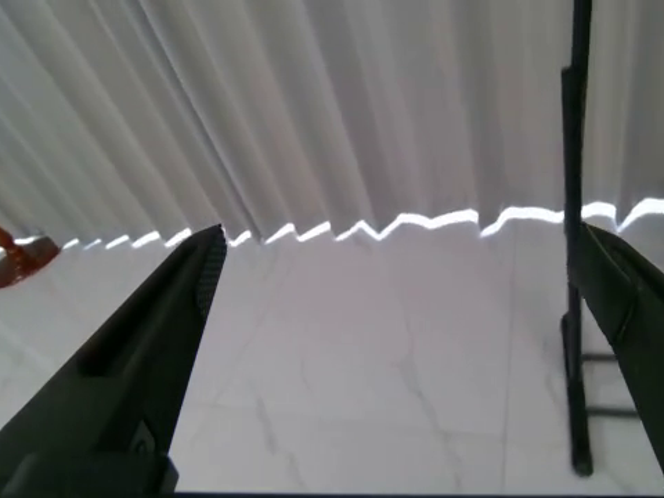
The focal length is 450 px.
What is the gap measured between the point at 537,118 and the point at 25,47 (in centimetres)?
163.5

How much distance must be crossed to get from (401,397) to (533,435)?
31.3 centimetres

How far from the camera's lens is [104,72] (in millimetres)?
1500

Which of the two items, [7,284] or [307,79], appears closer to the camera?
[307,79]

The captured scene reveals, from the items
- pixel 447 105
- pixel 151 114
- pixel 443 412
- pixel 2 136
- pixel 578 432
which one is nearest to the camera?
pixel 578 432

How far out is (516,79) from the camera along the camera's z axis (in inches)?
46.70

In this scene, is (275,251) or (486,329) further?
(275,251)

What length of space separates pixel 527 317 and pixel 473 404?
296 mm

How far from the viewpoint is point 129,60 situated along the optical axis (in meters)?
1.421

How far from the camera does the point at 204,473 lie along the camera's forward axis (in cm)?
111.1

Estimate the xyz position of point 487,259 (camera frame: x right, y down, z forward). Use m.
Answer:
(0.485, 0.031, 1.364)

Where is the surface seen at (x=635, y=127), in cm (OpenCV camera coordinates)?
(81.9, -32.7, 114.9)

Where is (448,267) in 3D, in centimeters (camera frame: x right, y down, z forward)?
(37.0, 5.8, 139.2)

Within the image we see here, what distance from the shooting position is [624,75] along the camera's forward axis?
107.3 centimetres

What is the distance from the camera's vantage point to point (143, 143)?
65.15 inches

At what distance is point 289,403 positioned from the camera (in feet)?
3.944

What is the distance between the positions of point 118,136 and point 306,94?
2.527 feet

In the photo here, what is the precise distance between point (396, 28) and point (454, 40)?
0.156 meters

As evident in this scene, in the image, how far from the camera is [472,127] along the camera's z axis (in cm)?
129.3

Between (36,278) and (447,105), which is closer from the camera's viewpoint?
(447,105)

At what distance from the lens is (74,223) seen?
7.006 ft

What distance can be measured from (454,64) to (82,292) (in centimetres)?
165.9

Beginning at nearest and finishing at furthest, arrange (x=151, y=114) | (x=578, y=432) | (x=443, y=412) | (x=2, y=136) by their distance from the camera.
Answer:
(x=578, y=432) → (x=443, y=412) → (x=151, y=114) → (x=2, y=136)
